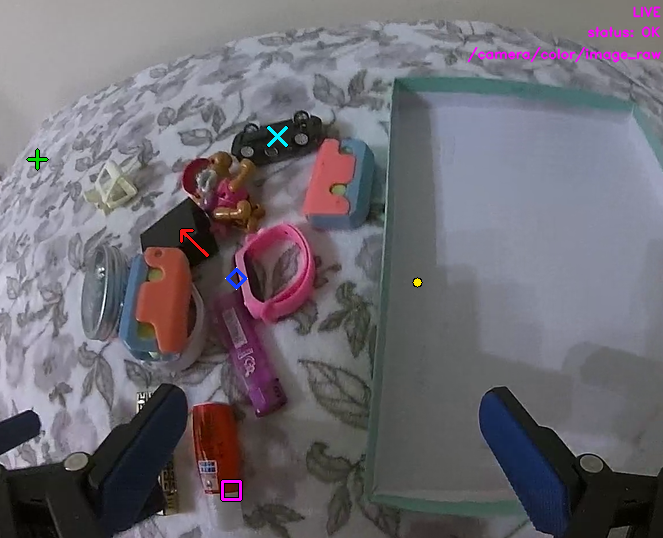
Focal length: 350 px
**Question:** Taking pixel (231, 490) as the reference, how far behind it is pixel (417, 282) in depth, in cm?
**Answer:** 4.6 centimetres

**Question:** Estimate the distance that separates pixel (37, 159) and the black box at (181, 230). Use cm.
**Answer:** 53.6 centimetres

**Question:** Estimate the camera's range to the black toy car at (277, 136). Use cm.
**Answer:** 26.2 centimetres

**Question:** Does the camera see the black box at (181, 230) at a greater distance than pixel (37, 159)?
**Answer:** no

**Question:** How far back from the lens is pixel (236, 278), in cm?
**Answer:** 21.8 centimetres

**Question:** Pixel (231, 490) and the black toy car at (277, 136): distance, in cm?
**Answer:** 24.5 centimetres

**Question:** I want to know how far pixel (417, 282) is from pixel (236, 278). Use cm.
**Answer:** 11.1 centimetres

